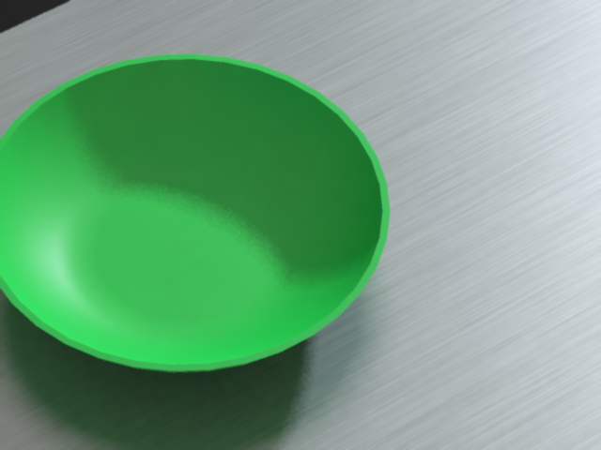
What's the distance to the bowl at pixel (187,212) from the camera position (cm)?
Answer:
108.8 centimeters
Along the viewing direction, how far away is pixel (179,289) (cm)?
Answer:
106.3 centimeters
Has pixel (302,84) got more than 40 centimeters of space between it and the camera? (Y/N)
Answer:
Y
